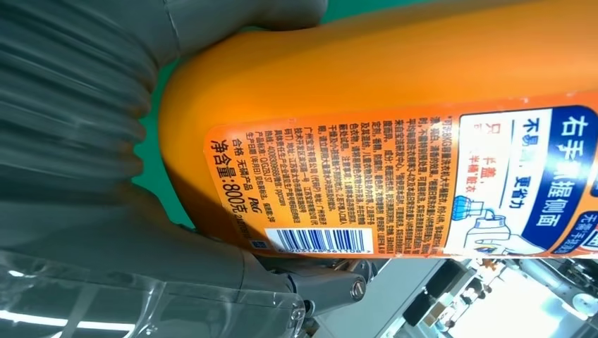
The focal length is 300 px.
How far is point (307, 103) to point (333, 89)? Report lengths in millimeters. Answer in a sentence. Going straight from point (307, 103) to point (333, 89) covers 8 mm.
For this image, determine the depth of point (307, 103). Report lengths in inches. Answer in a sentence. The camera sees point (307, 103) at a depth of 3.1 in.
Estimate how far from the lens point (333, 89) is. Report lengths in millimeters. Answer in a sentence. In camera coordinates, point (333, 89) has a depth of 79 mm.
